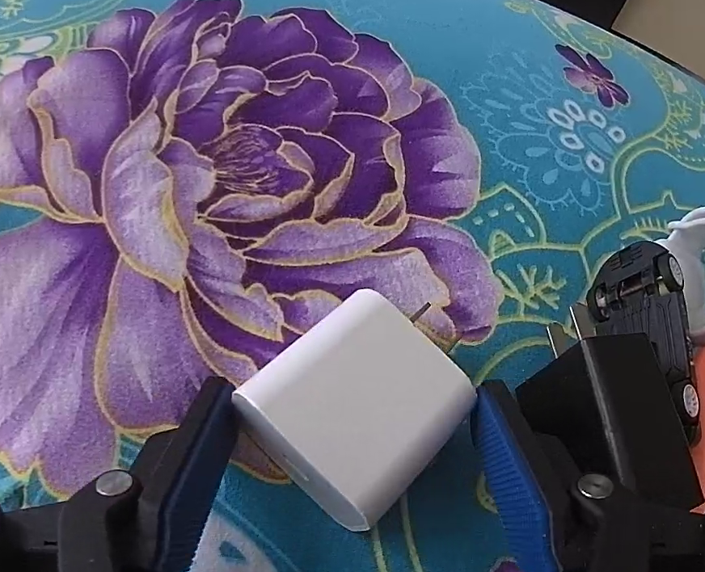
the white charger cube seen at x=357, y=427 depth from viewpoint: 10 centimetres
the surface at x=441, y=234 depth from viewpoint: 16 centimetres
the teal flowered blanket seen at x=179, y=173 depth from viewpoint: 15 centimetres
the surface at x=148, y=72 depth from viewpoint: 17 centimetres
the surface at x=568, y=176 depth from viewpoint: 19 centimetres
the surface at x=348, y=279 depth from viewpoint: 15 centimetres
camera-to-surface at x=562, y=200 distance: 18 centimetres
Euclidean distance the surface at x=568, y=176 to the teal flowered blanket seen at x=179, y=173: 15 centimetres
